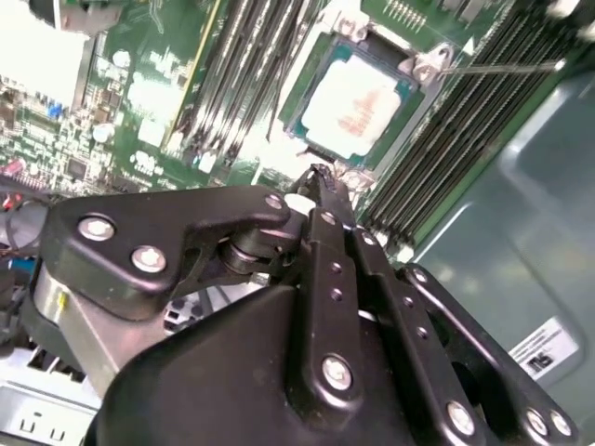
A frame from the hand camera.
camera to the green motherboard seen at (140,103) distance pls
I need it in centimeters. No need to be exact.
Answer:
21 centimeters
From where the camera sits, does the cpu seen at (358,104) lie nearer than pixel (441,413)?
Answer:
no
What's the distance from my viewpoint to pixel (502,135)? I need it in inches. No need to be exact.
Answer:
8 inches
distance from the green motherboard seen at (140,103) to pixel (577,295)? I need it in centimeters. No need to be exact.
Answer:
23 centimeters
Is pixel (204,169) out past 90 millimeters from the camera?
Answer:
yes
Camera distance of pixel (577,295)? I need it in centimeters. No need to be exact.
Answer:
14 centimeters
